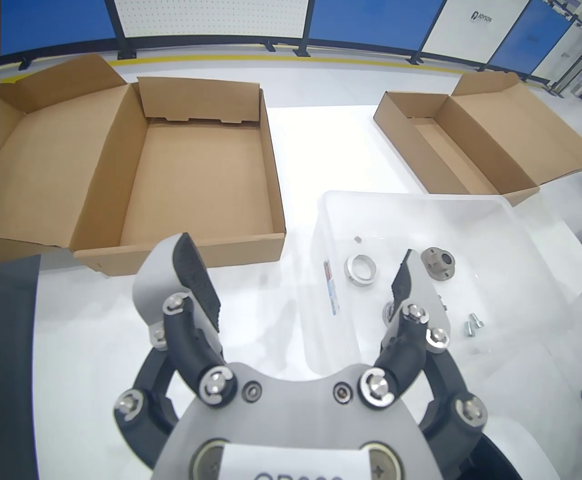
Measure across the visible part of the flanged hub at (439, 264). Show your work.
Physical span: about 5.4 cm
Endpoints: (431, 247), (447, 279)
Span in pixels = sqrt((447 - 431)^2 + (279 - 247)^2) = 36 px
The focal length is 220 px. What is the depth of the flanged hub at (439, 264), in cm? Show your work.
Distance from the camera = focal length * physical span / span in pixels = 220 * 5.4 / 36 = 33.0 cm
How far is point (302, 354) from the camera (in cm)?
25.5
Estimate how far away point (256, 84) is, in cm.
37.8
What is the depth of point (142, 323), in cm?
24.7
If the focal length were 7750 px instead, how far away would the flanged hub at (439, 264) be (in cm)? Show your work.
Distance from the camera = focal length * physical span / span in pixels = 7750 * 5.4 / 36 = 1162.5 cm
